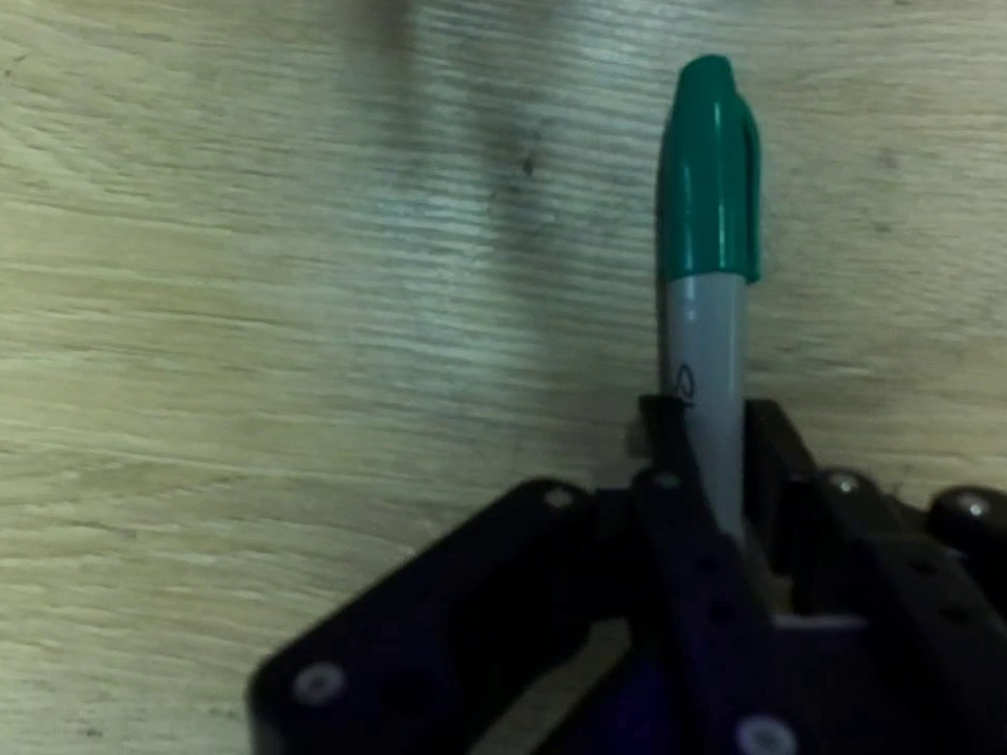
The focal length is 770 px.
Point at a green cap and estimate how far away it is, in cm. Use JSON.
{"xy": [710, 139], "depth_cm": 16.9}
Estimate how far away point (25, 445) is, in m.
0.18
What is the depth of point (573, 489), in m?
0.12
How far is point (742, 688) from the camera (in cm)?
7.4
